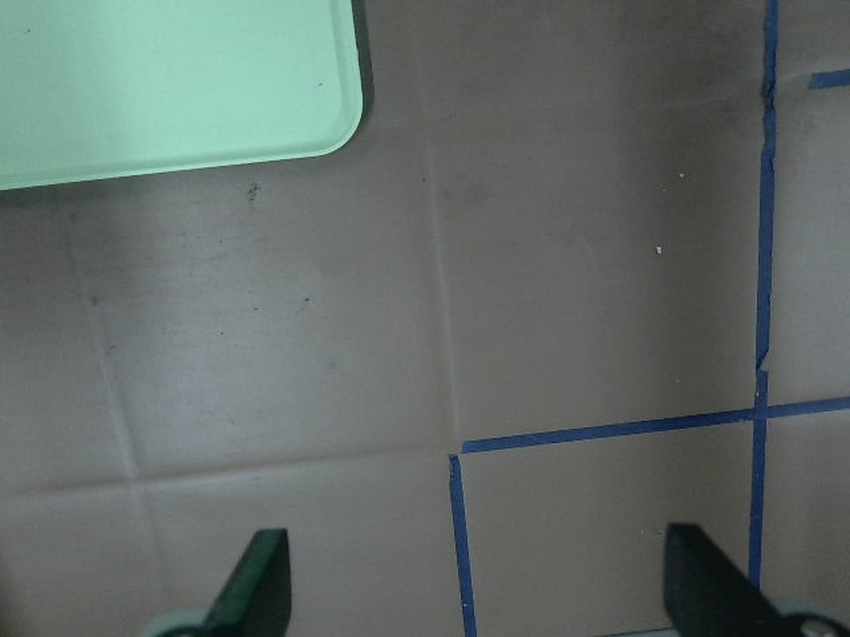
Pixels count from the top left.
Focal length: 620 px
Q1. Looking at the image, how far left or right of the fingertips is the rectangular mint-green tray at (160, 80)?
A1. 185 mm left

Q2. With 160 mm more along my pointing direction, would I still be short of the rectangular mint-green tray at (160, 80)? (yes/no)
A2. yes

Q3. Teleop check: in the wrist view, should I jog up or down to line up with the rectangular mint-green tray at (160, 80), and how far?
A3. 186 mm up

